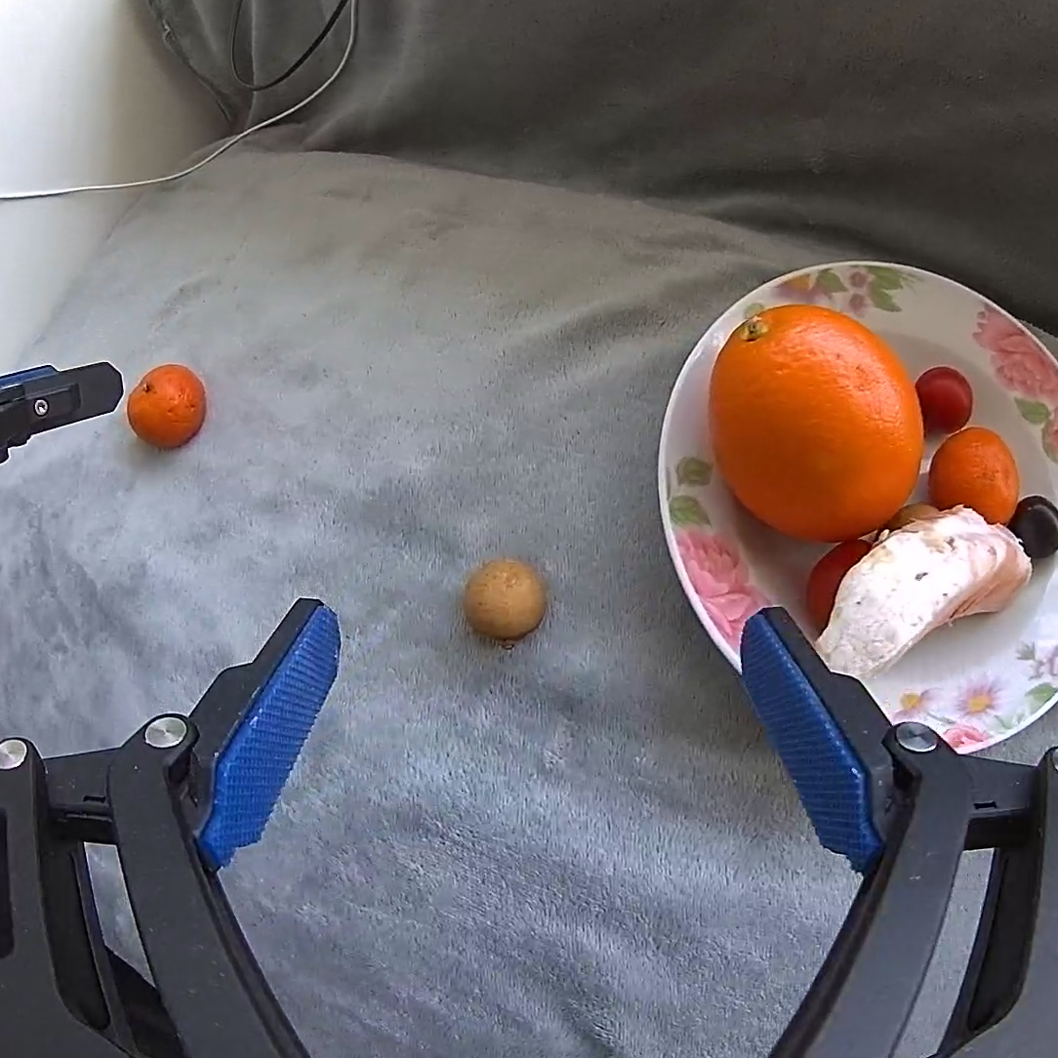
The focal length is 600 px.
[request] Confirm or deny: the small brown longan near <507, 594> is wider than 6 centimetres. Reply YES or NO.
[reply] NO
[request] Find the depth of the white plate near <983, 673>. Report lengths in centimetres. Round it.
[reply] 14 centimetres
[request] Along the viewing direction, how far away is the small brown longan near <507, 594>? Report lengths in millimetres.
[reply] 175 millimetres
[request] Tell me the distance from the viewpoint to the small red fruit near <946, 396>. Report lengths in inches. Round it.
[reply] 7 inches
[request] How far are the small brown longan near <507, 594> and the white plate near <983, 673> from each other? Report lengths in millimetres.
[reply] 156 millimetres
